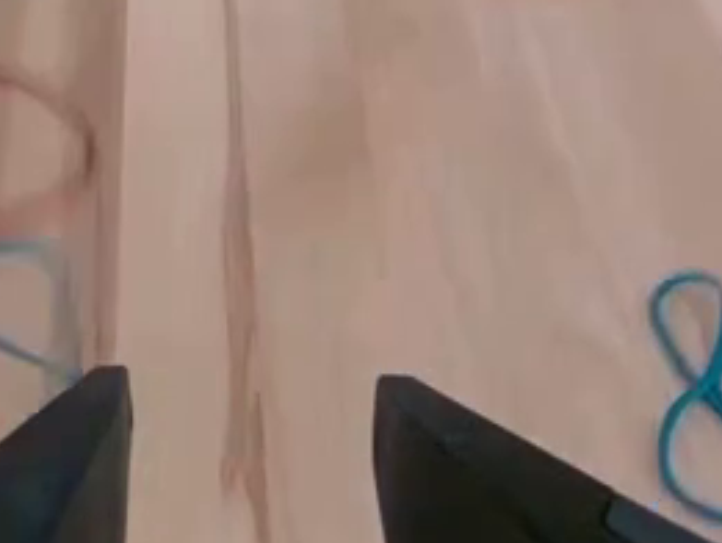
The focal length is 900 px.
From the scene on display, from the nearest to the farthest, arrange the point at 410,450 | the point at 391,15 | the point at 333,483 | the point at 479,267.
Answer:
the point at 410,450
the point at 333,483
the point at 479,267
the point at 391,15

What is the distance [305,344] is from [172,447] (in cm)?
5.4

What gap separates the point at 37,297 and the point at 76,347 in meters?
0.025

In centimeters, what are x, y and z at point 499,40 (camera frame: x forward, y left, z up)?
(37.5, -5.3, 9.3)

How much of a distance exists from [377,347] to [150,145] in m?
0.117

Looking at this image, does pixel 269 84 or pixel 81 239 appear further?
pixel 269 84

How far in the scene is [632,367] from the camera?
0.300 m

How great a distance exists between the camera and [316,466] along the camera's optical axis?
0.893ft

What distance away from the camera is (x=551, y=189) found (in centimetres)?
33.6

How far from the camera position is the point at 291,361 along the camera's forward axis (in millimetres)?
290

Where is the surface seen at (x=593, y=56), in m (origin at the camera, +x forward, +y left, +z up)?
(0.373, -0.088, 0.084)

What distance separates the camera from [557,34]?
1.244ft

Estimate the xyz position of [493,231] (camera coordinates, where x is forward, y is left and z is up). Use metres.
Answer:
(0.324, -0.043, 0.014)

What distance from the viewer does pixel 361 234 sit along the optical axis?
31.9cm

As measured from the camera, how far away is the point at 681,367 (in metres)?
0.302

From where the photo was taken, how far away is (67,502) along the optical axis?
6.7 cm

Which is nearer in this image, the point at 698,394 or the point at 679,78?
the point at 698,394

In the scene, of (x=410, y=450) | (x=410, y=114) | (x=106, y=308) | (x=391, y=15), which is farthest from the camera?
(x=391, y=15)

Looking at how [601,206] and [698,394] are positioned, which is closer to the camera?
[698,394]

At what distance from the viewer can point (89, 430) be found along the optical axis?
0.265ft

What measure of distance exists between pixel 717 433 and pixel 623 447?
2.8cm

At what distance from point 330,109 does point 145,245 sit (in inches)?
3.62

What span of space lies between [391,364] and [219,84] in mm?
136
